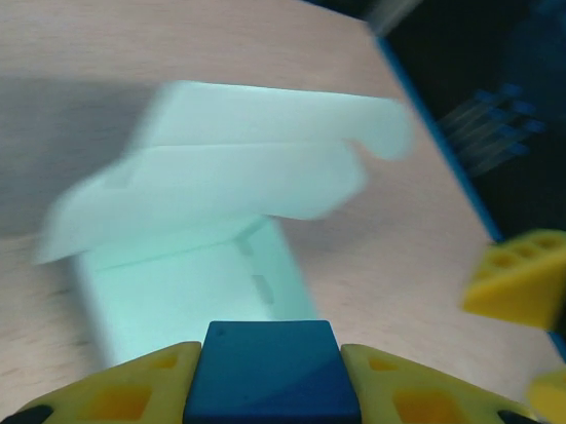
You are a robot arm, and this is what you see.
the small blue block seen at [269, 380] camera range = 0.077 m.
more remote of the surface at [258, 35] and the surface at [404, 162] = The surface at [404, 162].
the surface at [381, 273] camera range = 0.456 m.
more remote of the surface at [160, 240] and the surface at [128, 226] = The surface at [160, 240].
the surface at [24, 175] depth estimate = 0.266 m.
estimated depth of the surface at [445, 118] = 0.776 m.
